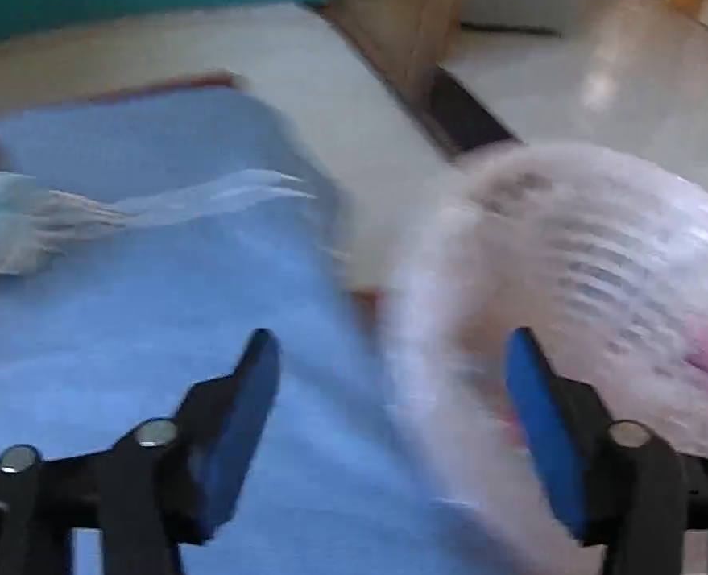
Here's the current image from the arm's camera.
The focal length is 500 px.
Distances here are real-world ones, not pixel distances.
1. The spot at (138, 159) and the spot at (397, 420): distance?
21.3 cm.
2. What's the distance from my viewpoint to the spot at (387, 465)?
18.9 cm.
3. What's the difference between how far the spot at (213, 41) is and how far the spot at (457, 570) is from the camera?
110.2 cm.
